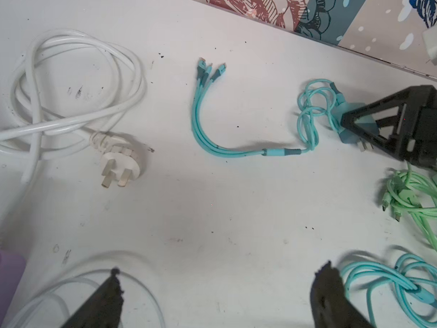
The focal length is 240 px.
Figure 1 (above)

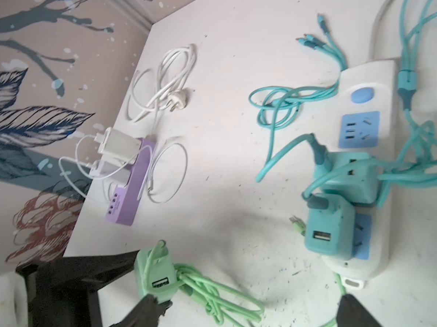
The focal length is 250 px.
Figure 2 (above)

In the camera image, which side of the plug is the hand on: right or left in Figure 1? right
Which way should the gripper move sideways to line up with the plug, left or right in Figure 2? right
